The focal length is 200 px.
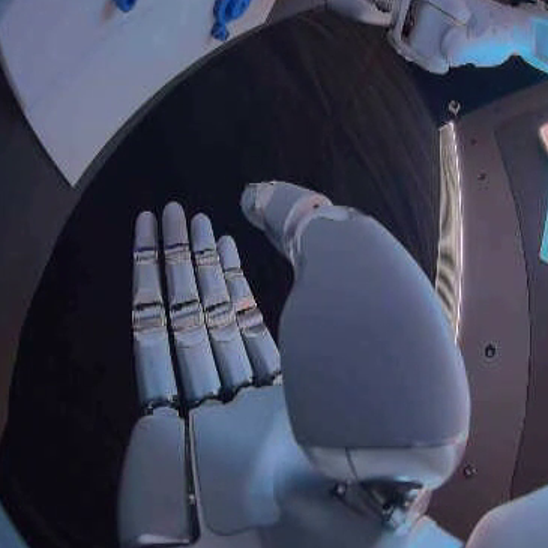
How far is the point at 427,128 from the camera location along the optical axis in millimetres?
1529

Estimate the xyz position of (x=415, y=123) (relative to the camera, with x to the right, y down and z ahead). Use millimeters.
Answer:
(1246, -1079, 1319)

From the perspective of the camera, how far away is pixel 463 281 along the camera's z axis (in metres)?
1.26

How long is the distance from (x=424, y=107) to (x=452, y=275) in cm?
154.2

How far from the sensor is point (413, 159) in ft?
4.05

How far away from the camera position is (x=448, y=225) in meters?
1.53

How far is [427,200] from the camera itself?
1.39 meters

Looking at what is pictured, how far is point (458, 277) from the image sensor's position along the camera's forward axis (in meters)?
1.31

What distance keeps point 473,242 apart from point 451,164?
92.7cm

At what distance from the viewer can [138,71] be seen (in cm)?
13.5

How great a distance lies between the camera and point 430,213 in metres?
1.43

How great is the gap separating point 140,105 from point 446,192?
2574 mm

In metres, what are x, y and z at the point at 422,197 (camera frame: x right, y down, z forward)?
(1.215, -0.501, 1.322)

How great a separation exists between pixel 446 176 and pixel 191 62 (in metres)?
2.62

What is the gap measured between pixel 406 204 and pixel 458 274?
34.47 inches

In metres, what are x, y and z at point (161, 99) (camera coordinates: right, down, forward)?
(-0.159, -0.187, 0.212)

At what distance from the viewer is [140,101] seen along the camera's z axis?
0.566ft
